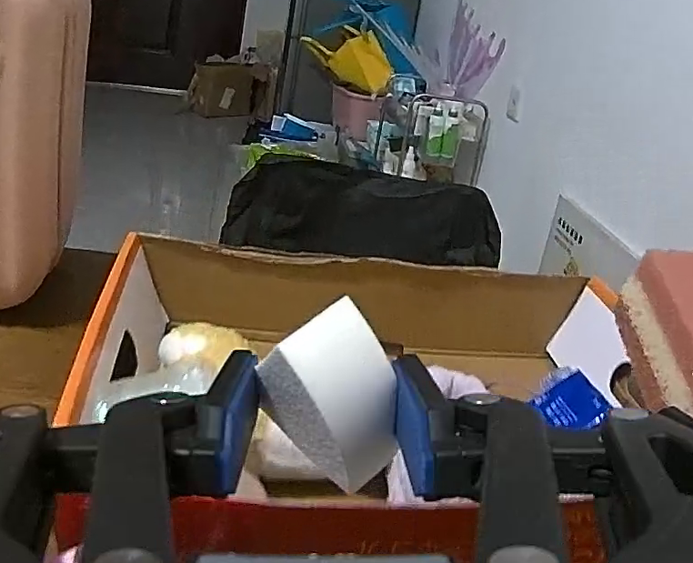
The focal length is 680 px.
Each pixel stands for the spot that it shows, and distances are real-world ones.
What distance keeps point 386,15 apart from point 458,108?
2.306 ft

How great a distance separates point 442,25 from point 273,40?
212.2 centimetres

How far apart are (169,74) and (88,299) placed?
4.373 metres

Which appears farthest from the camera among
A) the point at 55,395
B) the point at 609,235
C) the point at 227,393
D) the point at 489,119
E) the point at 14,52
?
the point at 489,119

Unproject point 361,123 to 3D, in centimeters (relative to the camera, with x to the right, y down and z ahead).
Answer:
(5.9, -60.7, 256.8)

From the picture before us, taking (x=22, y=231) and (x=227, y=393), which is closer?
(x=227, y=393)

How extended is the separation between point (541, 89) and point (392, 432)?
1.685 m

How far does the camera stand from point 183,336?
0.353 m

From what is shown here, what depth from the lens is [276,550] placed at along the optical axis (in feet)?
0.811

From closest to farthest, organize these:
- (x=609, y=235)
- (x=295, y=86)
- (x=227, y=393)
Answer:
(x=227, y=393)
(x=609, y=235)
(x=295, y=86)

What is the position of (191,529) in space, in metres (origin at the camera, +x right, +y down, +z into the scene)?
(-0.056, 0.093, 0.237)

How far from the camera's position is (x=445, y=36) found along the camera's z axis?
2.459 metres

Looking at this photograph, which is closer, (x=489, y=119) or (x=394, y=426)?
(x=394, y=426)

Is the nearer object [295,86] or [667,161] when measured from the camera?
[667,161]

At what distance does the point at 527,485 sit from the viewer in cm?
8.1

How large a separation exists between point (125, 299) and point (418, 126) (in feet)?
5.532

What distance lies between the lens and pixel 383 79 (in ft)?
8.156

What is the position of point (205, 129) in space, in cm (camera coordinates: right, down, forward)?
(-80.7, -86.3, 377.7)

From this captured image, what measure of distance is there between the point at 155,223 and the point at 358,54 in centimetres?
101.8

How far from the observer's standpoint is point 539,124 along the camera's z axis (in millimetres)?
1666

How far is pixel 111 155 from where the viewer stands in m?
3.130

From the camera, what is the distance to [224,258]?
1.422 feet

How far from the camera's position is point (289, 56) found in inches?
114.41
